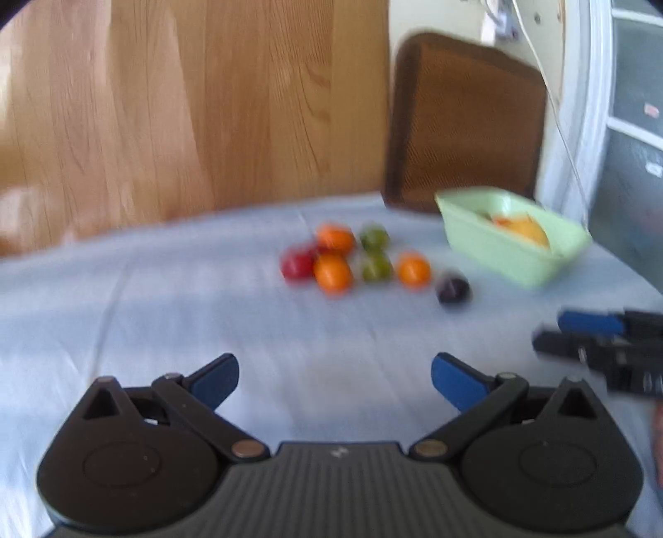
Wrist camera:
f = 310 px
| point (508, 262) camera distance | 28.2 centimetres |
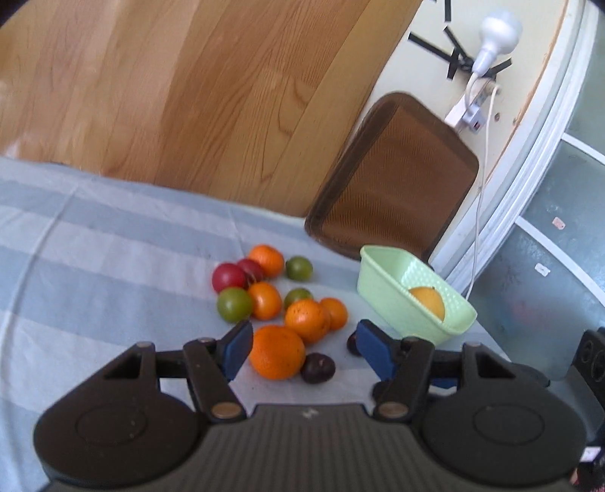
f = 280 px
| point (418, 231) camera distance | 61.6 centimetres |
